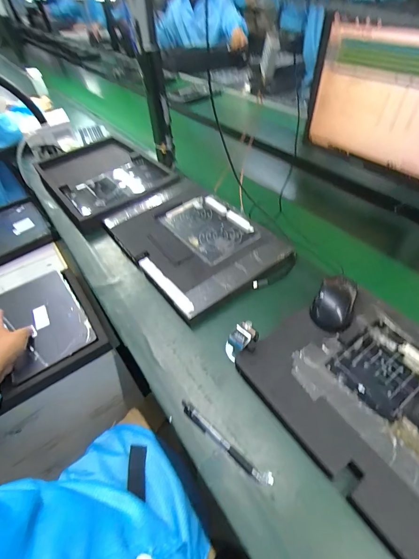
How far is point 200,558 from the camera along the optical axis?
444mm

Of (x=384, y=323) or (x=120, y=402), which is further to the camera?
(x=120, y=402)

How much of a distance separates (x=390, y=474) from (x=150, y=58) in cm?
141.3

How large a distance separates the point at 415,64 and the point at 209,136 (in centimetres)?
61.1

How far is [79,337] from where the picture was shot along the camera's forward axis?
24.70 inches

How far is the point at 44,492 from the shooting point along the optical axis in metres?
0.380

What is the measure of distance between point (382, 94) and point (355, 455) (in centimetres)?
69.3

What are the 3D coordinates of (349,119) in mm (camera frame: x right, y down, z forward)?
(341, -391, 708)

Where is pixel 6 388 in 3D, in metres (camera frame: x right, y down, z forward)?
(-0.369, 0.199, 0.529)

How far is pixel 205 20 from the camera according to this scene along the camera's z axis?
155.4 cm

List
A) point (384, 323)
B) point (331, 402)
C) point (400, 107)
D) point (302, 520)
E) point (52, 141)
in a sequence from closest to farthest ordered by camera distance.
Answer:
point (302, 520)
point (331, 402)
point (384, 323)
point (400, 107)
point (52, 141)

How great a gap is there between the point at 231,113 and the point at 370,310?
1.093 metres

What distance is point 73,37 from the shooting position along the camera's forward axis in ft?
6.958

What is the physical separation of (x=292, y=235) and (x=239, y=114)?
0.855 m

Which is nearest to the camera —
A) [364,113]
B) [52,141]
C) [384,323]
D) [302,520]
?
[302,520]

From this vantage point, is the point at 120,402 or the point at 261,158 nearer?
the point at 120,402

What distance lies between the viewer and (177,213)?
0.678 metres

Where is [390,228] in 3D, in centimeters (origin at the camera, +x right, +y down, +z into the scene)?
(45.5, -13.0, 73.2)

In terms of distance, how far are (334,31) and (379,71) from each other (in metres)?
0.132

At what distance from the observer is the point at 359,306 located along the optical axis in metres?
0.472

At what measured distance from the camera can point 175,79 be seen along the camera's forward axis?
4.587 ft

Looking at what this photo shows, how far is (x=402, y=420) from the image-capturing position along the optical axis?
36.5 cm

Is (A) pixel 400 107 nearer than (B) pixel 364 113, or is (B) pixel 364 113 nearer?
(A) pixel 400 107
